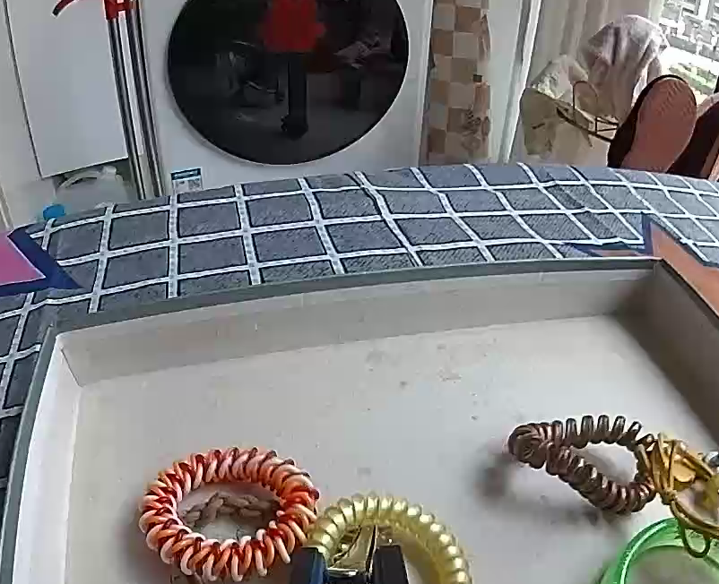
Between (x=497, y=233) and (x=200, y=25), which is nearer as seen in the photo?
(x=497, y=233)

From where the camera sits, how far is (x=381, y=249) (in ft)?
1.016

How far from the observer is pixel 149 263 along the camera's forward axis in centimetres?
29.5

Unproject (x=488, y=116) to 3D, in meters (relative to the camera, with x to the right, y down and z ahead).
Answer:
(0.322, -0.460, 1.349)

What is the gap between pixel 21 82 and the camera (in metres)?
0.934

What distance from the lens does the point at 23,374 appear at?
0.223 m

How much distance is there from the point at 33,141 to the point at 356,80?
696 millimetres

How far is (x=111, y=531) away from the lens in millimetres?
161

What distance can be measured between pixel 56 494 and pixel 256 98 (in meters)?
1.061

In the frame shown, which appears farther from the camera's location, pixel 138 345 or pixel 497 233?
pixel 497 233

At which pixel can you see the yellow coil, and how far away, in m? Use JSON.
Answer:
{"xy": [435, 553], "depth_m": 0.147}

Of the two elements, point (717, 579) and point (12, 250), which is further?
point (12, 250)

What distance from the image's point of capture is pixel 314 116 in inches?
45.92

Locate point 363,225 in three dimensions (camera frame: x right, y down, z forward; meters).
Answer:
(0.002, -0.040, 0.329)

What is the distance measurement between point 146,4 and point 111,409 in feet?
3.276

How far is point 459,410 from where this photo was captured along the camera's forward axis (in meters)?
0.211

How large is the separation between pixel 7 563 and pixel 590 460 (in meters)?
0.205

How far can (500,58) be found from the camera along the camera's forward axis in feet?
4.291
